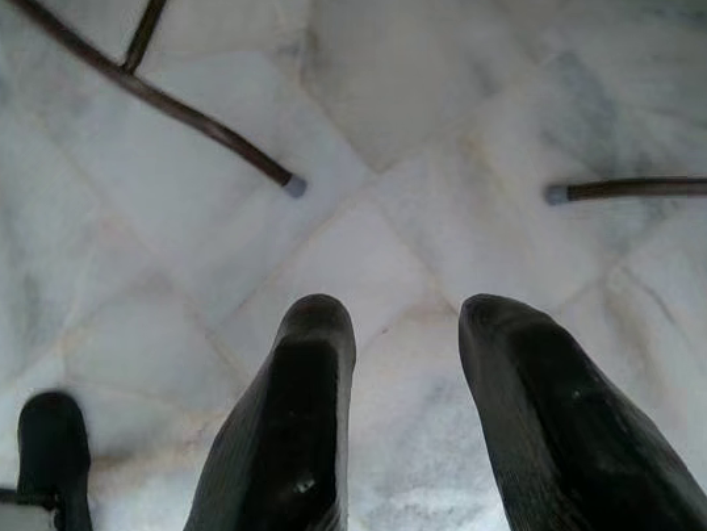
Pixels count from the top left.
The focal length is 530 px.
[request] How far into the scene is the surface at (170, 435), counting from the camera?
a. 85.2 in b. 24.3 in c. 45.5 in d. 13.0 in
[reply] b
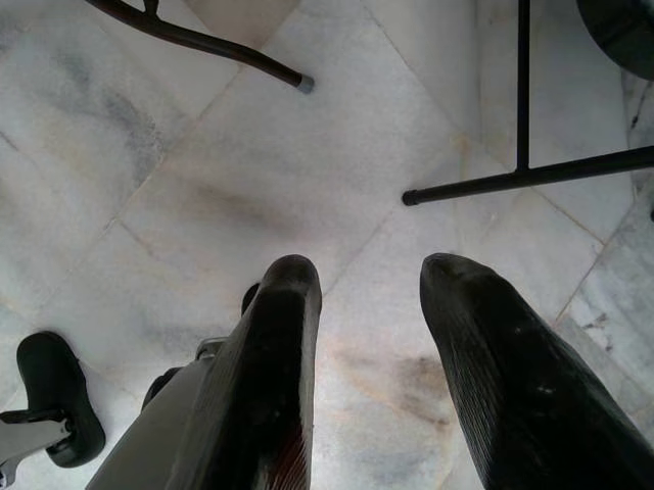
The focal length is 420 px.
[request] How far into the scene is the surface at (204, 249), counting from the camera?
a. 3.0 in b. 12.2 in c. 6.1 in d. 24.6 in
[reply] d
